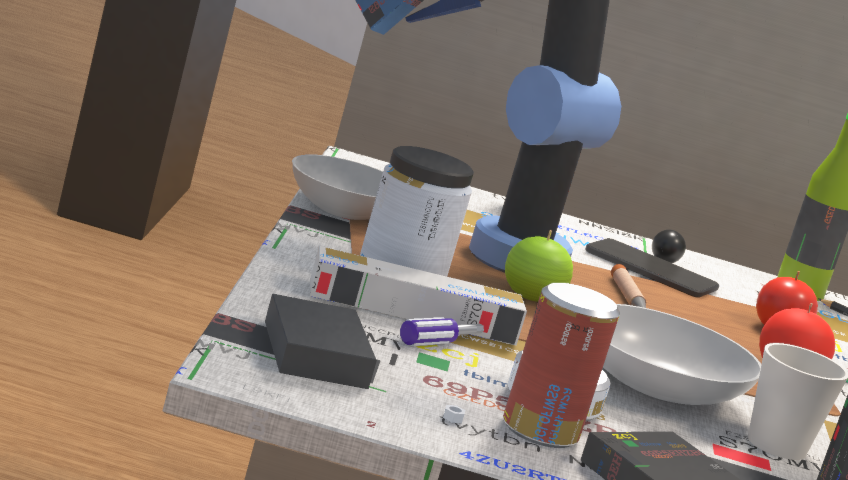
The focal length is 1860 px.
> Could you estimate how far the spot at (717, 465) is from the camera (feet)?
4.9 feet
> Could you estimate how far the cup at (793, 399) is from the camera (feet)?
5.3 feet
> Could you estimate how far the bowl at (339, 178) is from the camera (feet)?
6.7 feet
> Could you estimate how far the box at (415, 294) is from the camera (feet)?
5.6 feet
